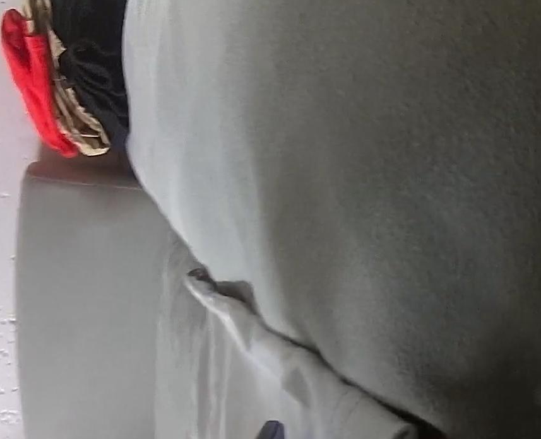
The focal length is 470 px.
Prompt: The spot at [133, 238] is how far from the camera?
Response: Approx. 65.0 centimeters.

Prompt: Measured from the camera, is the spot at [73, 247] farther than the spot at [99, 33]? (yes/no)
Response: Yes.

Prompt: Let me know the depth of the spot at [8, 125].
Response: Approx. 73.2 centimeters.

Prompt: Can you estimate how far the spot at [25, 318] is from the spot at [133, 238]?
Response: Approx. 24.4 centimeters.

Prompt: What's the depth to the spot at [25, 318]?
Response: Approx. 68.7 centimeters.

